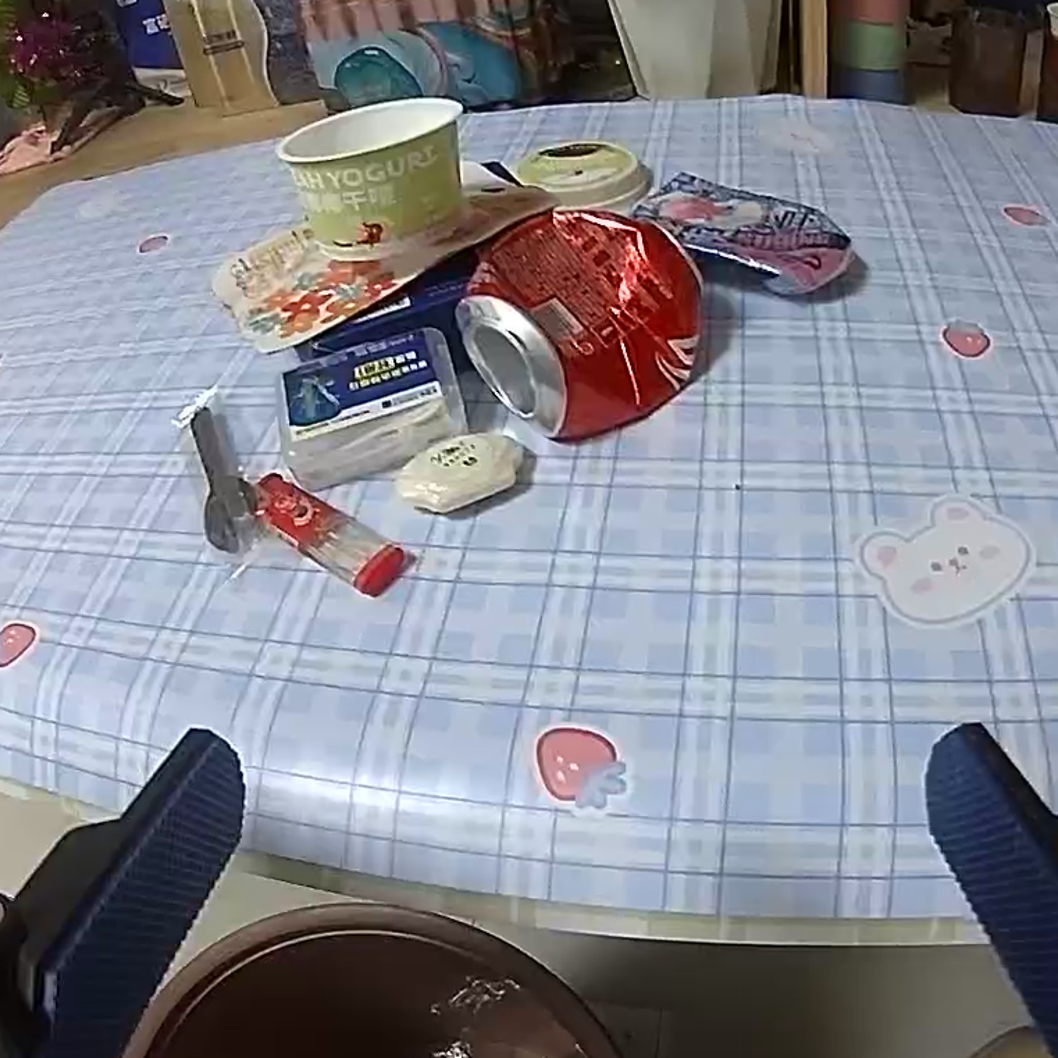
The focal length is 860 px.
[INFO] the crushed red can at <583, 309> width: 4.1 in.
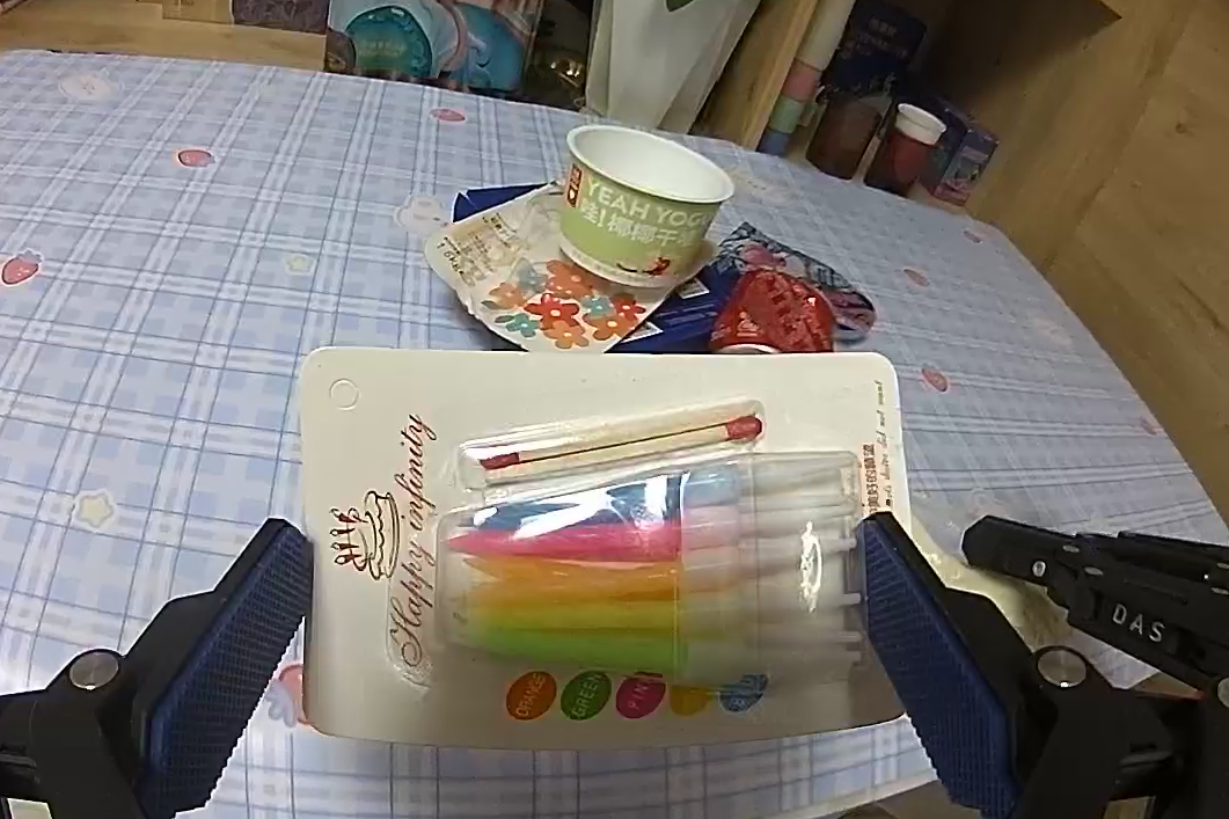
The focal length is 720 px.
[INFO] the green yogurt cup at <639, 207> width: 2.9 in.
